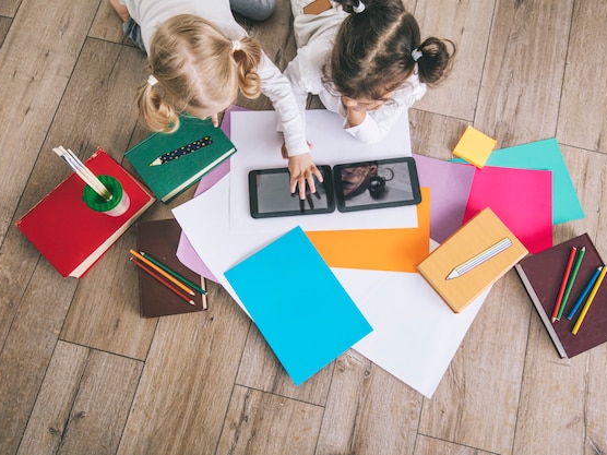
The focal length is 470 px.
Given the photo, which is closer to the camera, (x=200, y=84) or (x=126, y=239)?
(x=200, y=84)

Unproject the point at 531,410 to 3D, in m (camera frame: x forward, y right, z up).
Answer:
(0.92, 0.45, -0.36)

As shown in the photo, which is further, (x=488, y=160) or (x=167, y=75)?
(x=488, y=160)

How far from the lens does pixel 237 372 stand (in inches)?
36.8

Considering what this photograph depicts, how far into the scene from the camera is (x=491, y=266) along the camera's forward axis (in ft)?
2.92

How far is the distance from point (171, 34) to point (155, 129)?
0.17m

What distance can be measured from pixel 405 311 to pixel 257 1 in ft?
2.39

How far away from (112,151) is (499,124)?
851 millimetres

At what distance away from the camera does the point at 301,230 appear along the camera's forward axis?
942 millimetres

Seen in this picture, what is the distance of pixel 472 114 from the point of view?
3.40 feet

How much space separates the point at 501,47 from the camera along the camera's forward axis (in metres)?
1.08

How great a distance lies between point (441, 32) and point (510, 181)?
39 cm

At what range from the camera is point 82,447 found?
2.99 feet

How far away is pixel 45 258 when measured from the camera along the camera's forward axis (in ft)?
3.17

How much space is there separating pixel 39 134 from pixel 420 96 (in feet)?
2.73

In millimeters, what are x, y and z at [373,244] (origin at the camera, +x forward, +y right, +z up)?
(936, 141, -35)

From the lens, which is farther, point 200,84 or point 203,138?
point 203,138

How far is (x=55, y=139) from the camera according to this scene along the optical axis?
1.03 m

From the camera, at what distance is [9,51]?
1.07 meters

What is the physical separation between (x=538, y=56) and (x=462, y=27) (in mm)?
188

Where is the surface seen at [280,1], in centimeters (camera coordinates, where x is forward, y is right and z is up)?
(109, -5, 53)
